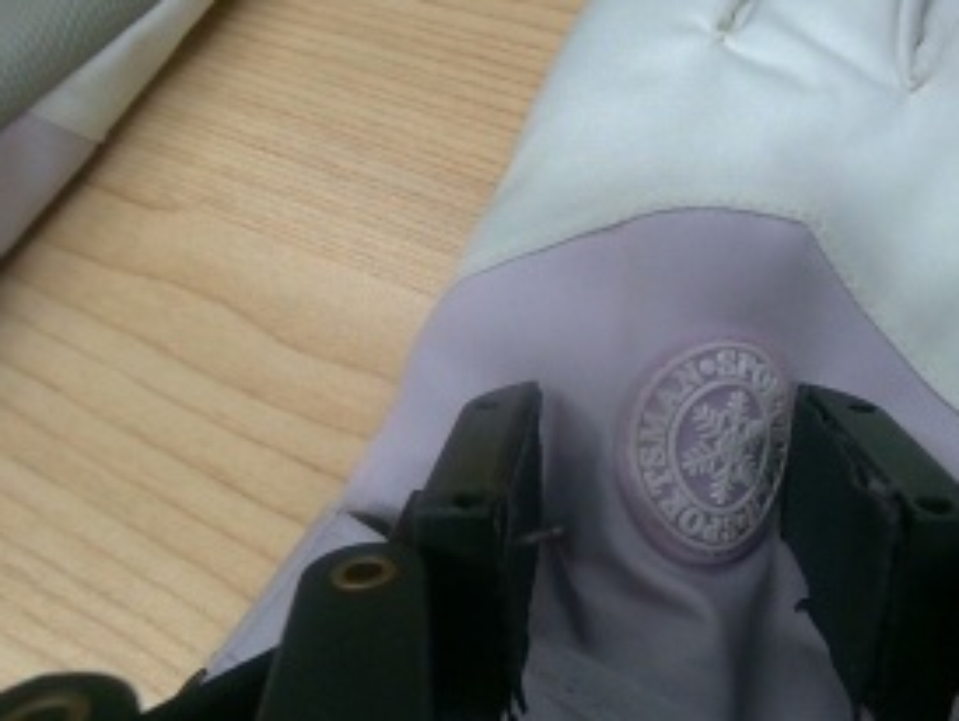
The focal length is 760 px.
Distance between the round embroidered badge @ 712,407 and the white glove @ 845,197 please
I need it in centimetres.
approx. 3.8 cm
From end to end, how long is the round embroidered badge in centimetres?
approx. 2.8 cm
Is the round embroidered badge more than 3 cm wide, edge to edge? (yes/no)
no
